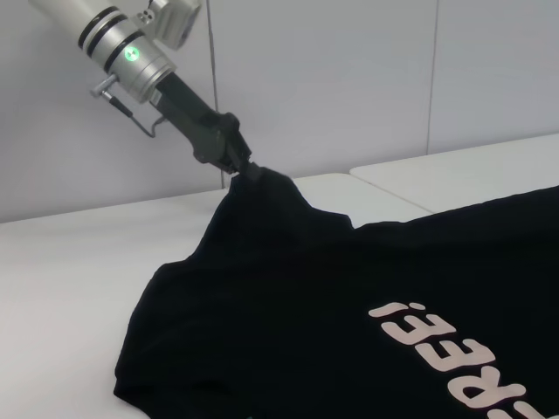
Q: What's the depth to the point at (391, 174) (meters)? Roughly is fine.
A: About 0.87 meters.
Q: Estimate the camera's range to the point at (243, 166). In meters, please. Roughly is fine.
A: About 0.61 meters.
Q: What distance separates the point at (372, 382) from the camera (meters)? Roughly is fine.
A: About 0.36 meters.
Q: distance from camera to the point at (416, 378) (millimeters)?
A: About 367 millimeters.
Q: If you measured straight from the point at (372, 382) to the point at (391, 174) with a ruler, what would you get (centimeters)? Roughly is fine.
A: About 55 centimeters.
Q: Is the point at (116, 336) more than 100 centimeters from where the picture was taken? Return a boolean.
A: False
